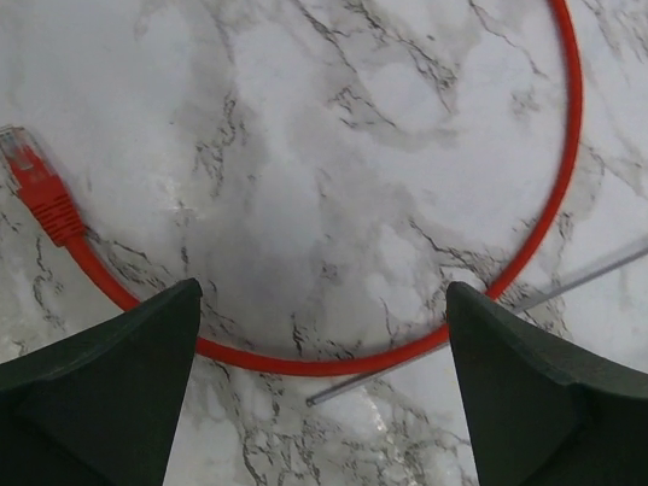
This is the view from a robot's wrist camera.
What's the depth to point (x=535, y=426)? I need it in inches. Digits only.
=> 3.2
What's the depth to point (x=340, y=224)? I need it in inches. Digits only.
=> 7.8
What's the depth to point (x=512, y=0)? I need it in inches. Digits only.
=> 8.6
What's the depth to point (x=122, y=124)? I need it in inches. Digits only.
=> 7.0
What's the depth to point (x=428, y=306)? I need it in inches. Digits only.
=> 8.1
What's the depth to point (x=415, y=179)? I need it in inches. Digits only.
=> 8.1
